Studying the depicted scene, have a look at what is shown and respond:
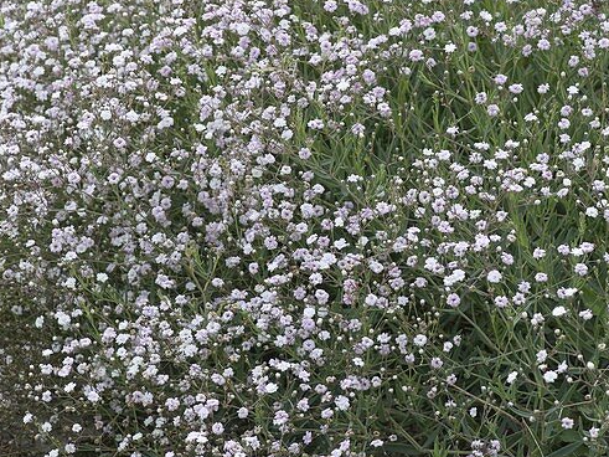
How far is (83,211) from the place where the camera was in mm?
4091

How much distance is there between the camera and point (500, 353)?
366 cm

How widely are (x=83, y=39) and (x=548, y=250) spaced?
1784mm

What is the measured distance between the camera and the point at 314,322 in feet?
12.7

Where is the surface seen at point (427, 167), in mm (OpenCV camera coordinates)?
(324, -162, 3741)

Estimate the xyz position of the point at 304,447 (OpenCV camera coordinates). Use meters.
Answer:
(0.00, 0.63, 4.11)

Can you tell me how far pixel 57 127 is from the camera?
170 inches

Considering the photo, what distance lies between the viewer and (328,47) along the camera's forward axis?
4021mm

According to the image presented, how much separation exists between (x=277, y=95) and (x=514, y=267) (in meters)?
0.81

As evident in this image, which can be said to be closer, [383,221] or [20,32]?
[383,221]

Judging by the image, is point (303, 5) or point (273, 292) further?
point (303, 5)

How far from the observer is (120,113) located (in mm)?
4079

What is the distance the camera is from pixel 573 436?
3.67 m

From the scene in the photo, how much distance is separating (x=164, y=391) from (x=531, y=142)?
4.06 ft

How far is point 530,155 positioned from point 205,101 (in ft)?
3.02

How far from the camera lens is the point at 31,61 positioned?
15.0ft

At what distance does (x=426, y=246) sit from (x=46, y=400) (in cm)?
110

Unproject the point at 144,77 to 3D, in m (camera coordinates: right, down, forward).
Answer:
(-0.47, -0.45, 4.21)

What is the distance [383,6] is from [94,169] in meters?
1.01

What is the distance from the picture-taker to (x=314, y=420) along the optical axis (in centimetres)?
383
